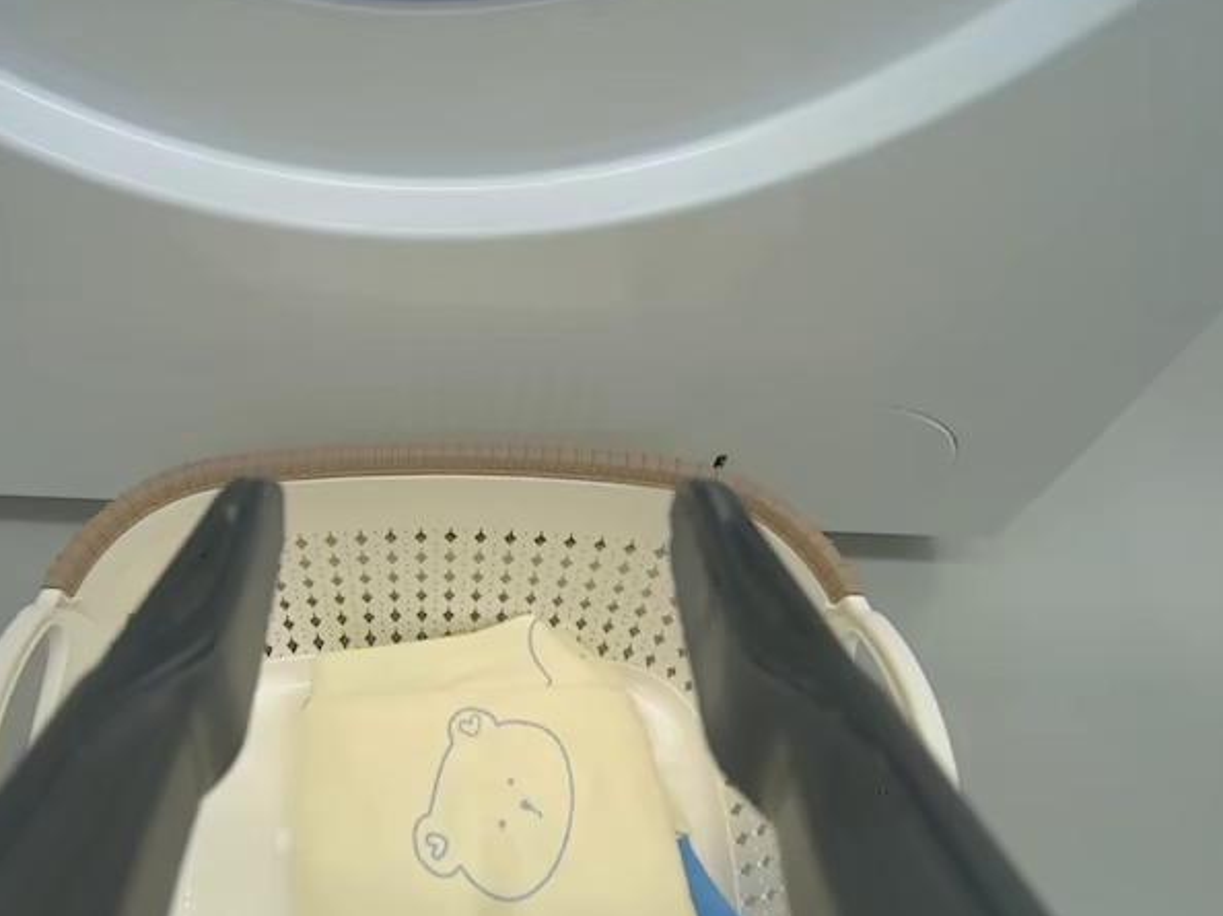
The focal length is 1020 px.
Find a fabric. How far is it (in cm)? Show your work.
Position in the image: (491, 879)
Endpoints: (292, 845), (673, 829)
Size in pixels = sqrt((673 - 292)^2 + (845 - 829)^2) = 381 px
Actual size: about 15.7 cm
Depth = focal length * actual size / size in pixels = 1020 * 15.7 / 381 = 42.0 cm
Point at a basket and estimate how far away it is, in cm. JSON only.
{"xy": [453, 540], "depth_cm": 40.8}
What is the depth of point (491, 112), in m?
0.307
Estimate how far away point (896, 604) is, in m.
0.490
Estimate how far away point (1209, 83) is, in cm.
26.5
